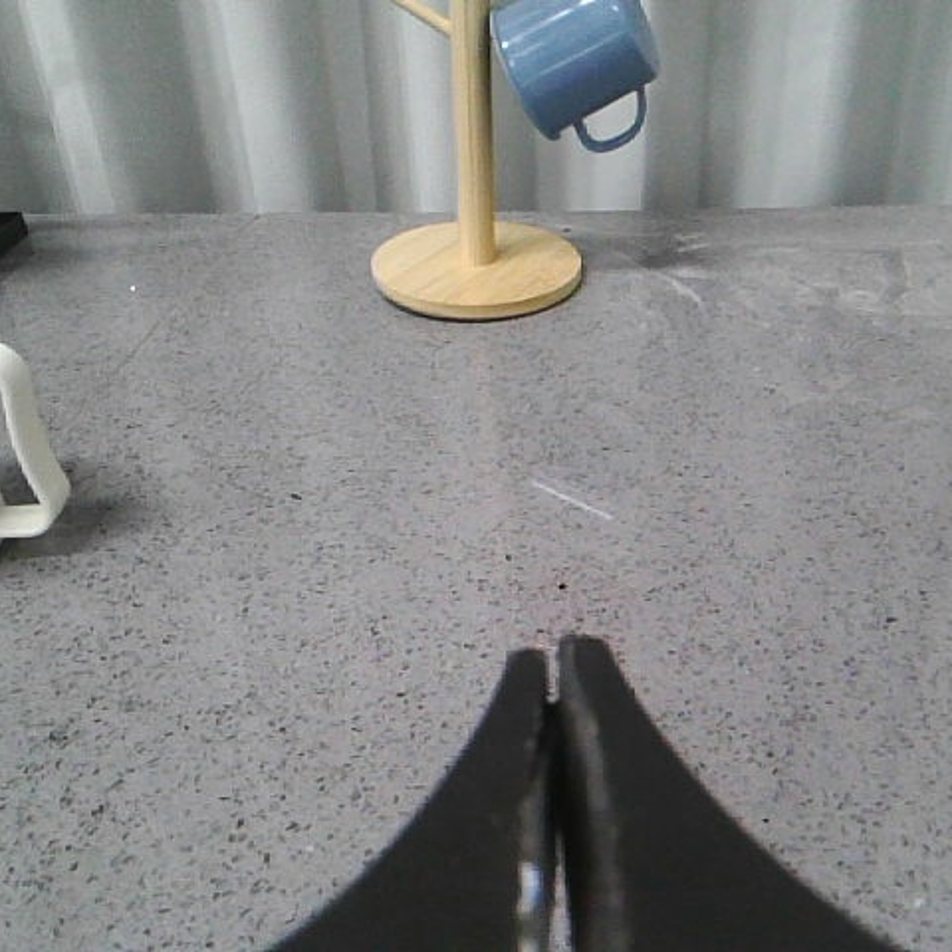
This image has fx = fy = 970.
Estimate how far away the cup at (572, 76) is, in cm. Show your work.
Actual span: about 7.9 cm
Opposite edges: (508, 76), (655, 76)
Span in pixels = 655 - 508 = 147 px
Distance from the camera = focal length * actual span / span in pixels = 970 * 7.9 / 147 = 52.1 cm
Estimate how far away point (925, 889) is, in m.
0.253
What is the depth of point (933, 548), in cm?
37.1
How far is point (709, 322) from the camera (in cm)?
54.3
